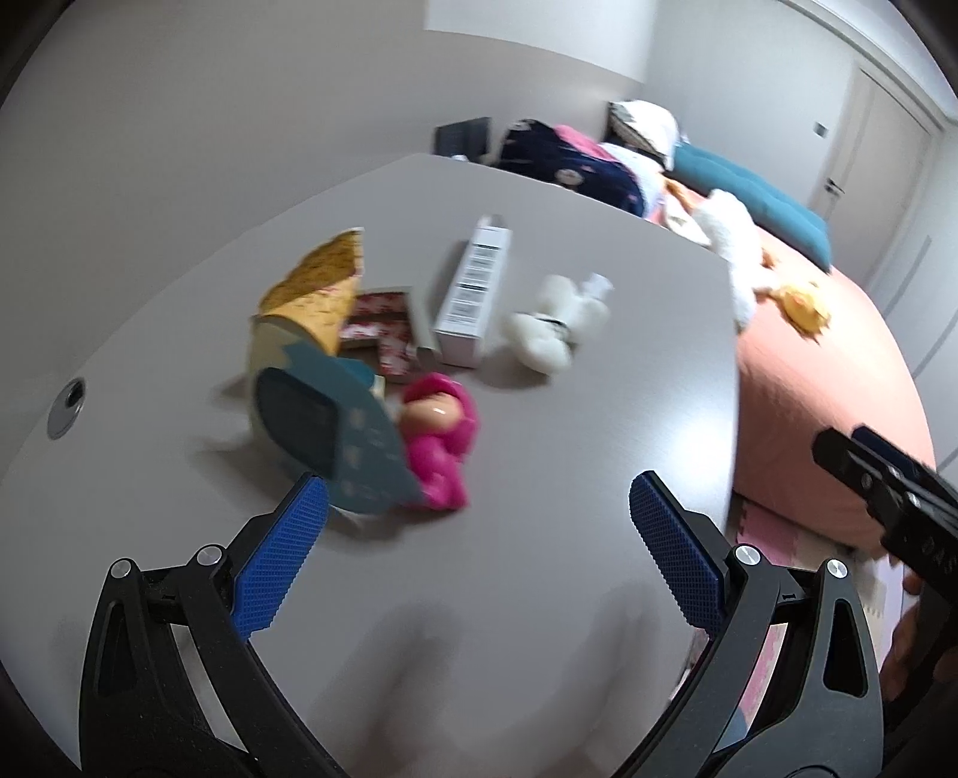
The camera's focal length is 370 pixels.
(1) How wide should I open the fingers to get around the white barcoded box near (470, 298) (mm)? Just the number.
Solution: 30
(2) please estimate depth for the white barcoded box near (470, 298)
Answer in mm. Just the number.
Solution: 231
